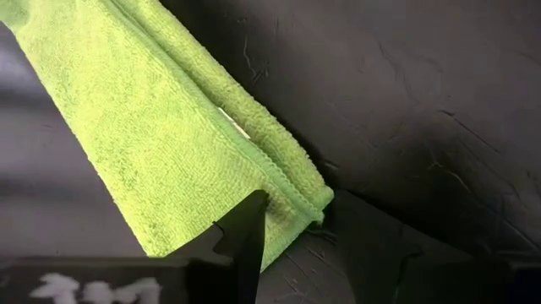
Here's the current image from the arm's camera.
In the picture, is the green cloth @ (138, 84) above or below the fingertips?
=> Above
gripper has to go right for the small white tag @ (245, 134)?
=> Nope
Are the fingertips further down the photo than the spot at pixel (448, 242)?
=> Nope
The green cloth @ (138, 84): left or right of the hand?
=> Left
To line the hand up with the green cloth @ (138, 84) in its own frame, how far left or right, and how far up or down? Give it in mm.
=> 81 mm left, 39 mm up
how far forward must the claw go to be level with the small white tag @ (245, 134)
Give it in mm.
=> 19 mm
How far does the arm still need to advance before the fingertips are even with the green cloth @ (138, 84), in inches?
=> 2.1 in
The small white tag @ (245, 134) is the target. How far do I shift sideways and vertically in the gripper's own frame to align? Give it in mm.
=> 22 mm left, 21 mm up
